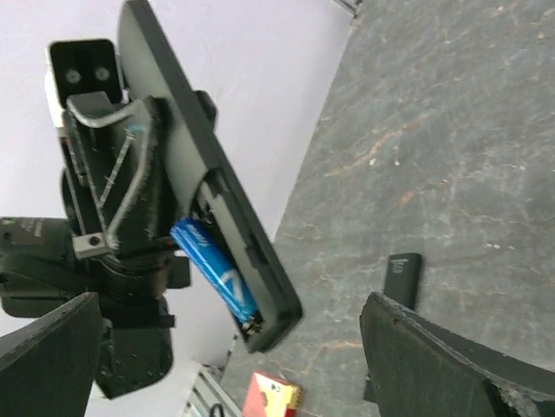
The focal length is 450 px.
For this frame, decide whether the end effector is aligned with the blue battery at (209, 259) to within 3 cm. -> Yes.
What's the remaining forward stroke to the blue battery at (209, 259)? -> Around 25 mm.
